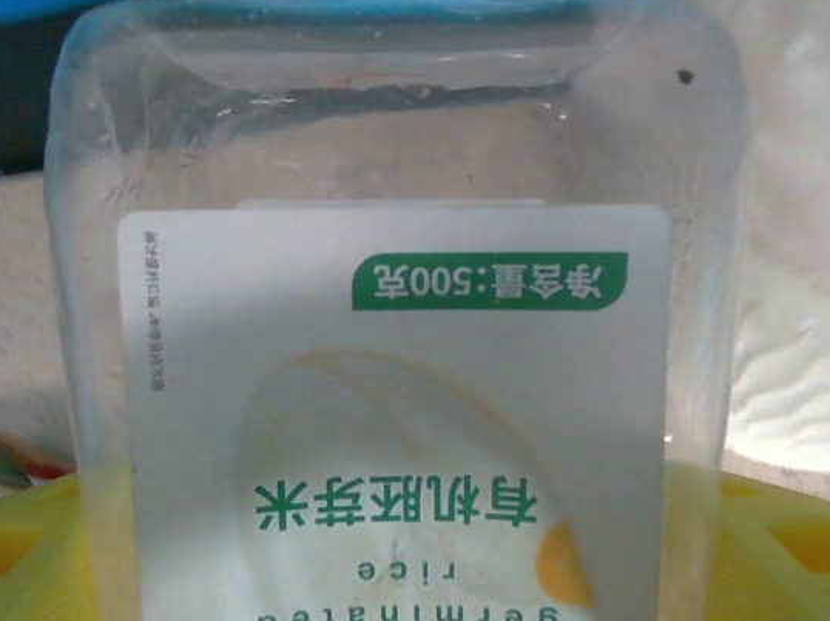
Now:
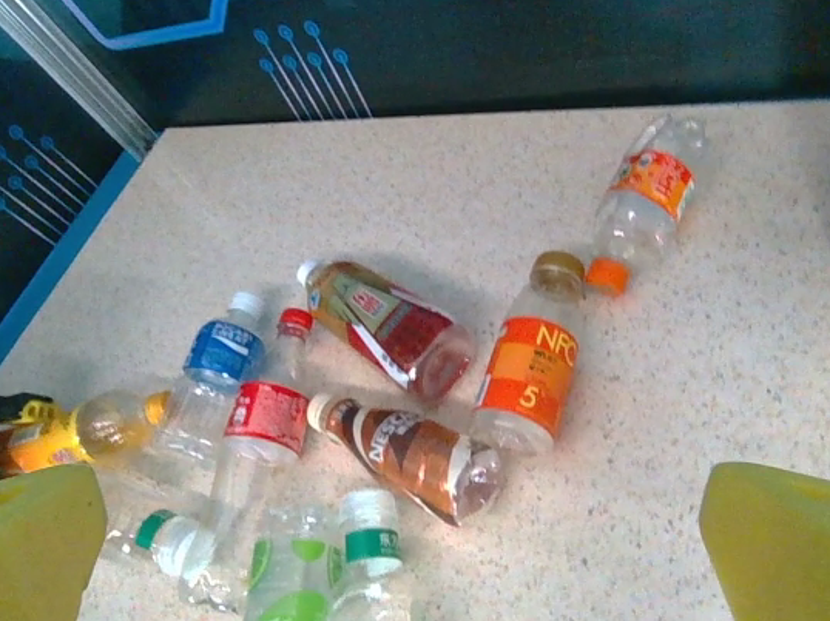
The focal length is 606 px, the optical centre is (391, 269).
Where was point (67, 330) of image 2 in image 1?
out of view
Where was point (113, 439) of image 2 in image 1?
out of view
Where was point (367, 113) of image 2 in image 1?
out of view
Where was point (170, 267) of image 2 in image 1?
out of view
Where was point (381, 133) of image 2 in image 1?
[18, 198]
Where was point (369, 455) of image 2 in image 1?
out of view
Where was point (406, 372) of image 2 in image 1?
hidden
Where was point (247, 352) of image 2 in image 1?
out of view
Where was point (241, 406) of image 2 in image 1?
out of view
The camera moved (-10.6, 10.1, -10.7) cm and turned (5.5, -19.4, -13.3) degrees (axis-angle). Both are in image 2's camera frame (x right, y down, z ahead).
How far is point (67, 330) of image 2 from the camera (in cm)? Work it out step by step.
Same point in image 1: out of view, so can't triangulate
Depth ≈ 72.6 cm
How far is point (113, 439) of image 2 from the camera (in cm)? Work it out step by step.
Same point in image 1: out of view, so can't triangulate
Depth ≈ 54.8 cm
